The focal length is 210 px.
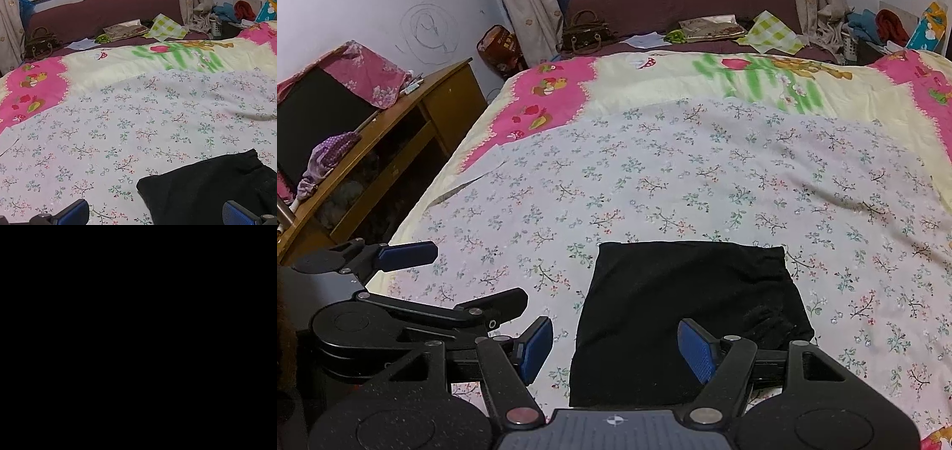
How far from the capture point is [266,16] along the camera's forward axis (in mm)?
1465

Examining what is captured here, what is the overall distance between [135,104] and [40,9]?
1.87 metres

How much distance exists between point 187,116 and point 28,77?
28.94 inches

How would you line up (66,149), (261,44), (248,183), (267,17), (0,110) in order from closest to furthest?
1. (248,183)
2. (66,149)
3. (0,110)
4. (261,44)
5. (267,17)

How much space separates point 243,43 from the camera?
3.429 ft

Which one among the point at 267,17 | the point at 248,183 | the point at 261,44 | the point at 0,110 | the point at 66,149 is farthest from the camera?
the point at 267,17

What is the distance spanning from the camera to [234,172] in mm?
356

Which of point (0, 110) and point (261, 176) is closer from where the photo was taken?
point (261, 176)

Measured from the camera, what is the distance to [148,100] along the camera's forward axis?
66.4 centimetres

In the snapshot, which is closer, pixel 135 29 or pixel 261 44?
pixel 261 44

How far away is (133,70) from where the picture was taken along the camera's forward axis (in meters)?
0.76

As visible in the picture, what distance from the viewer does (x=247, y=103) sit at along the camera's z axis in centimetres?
60.7

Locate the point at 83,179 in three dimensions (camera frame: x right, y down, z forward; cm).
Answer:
(-12.0, 13.9, 42.5)

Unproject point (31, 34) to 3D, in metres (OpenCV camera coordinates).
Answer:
(-1.047, -0.809, 1.794)

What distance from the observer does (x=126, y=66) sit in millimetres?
780

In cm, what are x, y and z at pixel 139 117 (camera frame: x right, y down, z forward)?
(0.3, 1.3, 59.0)

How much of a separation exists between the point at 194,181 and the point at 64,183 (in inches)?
10.91

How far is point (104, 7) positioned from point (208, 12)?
1.05 metres

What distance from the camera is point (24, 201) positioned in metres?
0.38

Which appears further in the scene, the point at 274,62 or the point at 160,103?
the point at 274,62

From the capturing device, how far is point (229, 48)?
3.149 feet

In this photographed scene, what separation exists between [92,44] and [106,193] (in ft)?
5.43

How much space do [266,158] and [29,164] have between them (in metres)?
0.59
